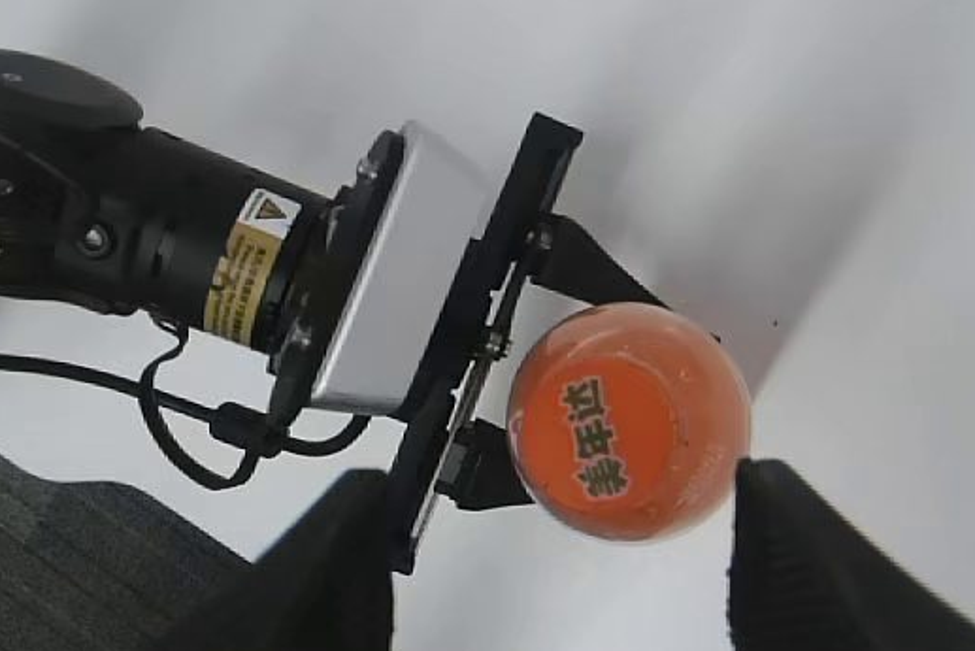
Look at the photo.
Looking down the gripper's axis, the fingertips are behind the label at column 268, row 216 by 18.6 centimetres.
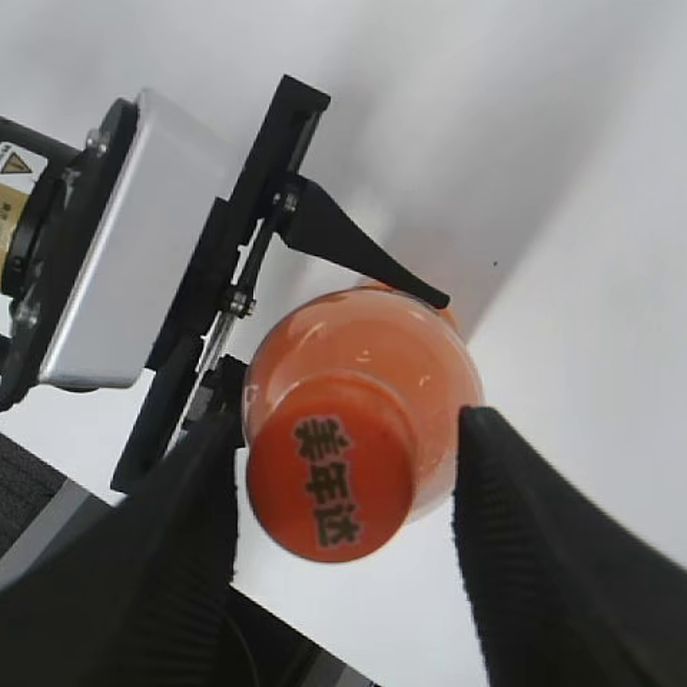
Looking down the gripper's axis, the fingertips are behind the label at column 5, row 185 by 12.4 centimetres.
